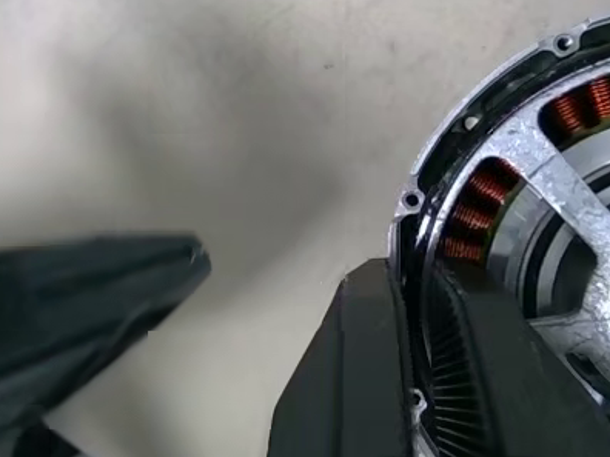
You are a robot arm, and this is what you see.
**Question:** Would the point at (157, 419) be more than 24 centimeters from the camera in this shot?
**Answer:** no

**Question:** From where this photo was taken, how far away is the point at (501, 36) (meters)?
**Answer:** 0.135 meters

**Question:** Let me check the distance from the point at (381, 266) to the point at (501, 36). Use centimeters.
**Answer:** 7.5 centimeters

